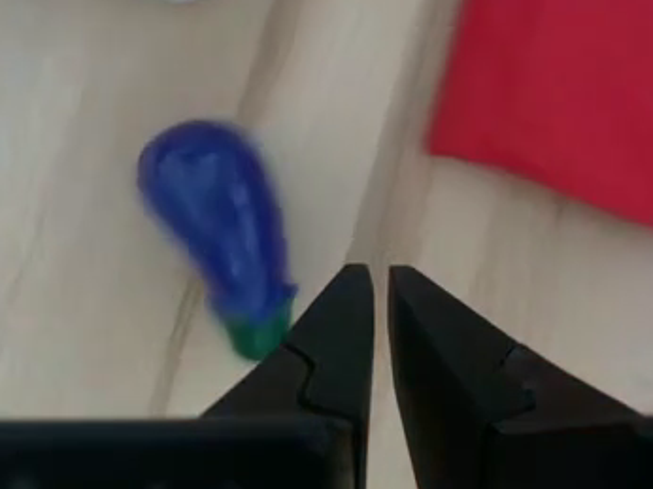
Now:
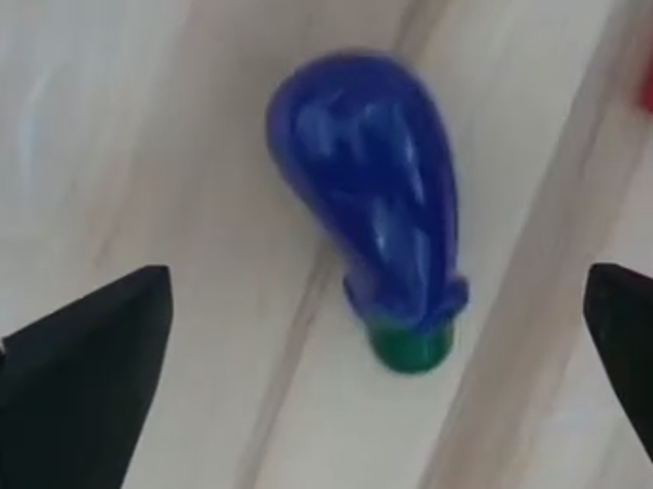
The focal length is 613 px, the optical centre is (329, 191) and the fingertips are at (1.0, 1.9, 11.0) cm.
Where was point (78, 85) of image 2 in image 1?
out of view
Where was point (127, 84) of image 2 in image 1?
[34, 148]
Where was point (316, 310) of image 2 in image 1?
[189, 322]
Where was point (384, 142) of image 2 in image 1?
[222, 183]
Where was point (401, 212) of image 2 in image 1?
[238, 233]
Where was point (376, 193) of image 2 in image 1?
[219, 220]
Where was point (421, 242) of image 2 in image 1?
[255, 256]
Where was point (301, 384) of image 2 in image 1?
[180, 382]
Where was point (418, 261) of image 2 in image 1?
[253, 271]
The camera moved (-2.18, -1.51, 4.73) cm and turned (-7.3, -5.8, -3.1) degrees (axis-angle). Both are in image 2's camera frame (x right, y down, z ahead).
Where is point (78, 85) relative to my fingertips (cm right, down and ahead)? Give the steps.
Same point in image 1: out of view, so can't triangulate
Depth by eye ≈ 13.7 cm
Right of the camera = (x − centre x) × depth / focal length = (78 − 329) × 13.7 / 613 = -5.6 cm
Down from the camera = (y − centre y) × depth / focal length = (85 − 191) × 13.7 / 613 = -2.4 cm
Offset = (right, down, depth) − fingertips = (-5.6, -2.4, 13.7) − (1.0, 1.9, 11.0) = (-6.6, -4.3, 2.7) cm
Between the fingers? no
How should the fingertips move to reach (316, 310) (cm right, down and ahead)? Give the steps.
Same point in image 1: (189, 322)
Lens distortion: small
Without the rotation = (189, 322) rotated by (7.3, 5.8, 3.1) degrees = (250, 235)
Disparity in y = 235 − 310 = -75 px
Pixels from centre = 235 − 191 = 44 px
Depth = (focal length × move down − pixels from centre × move ahead) / disparity = (613 × (-1.51) − 44 × 4.73) / (-75) = (-925.63 − 208.12) / (-75) = -1133.75 / (-75) = 15.1 cm
Right of the camera = (x − centre x) × depth / focal length = (316 − 329) × 15.1 / 613 = -0.3 cm
Down from the camera = (y − centre y) × depth / focal length = (310 − 191) × 15.1 / 613 = 2.9 cm
Offset = (right, down, depth) − fingertips = (-0.3, 2.9, 15.1) − (1.0, 1.9, 11.0) = (-1.3, 1.0, 4.1) cm
Between the fingers? no
